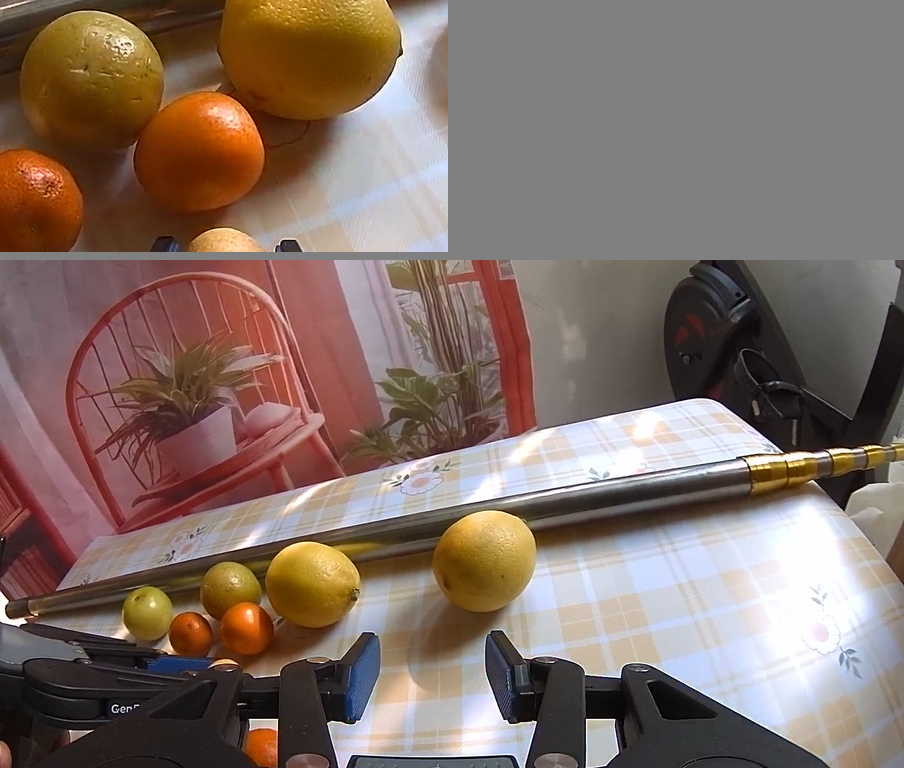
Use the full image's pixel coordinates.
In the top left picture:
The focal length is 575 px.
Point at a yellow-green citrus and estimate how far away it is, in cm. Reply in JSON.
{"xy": [91, 79], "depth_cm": 16.0}
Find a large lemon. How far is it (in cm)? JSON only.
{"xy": [309, 39], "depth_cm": 17.3}
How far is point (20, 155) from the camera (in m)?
0.152
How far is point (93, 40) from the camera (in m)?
0.163
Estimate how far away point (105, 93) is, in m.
0.162
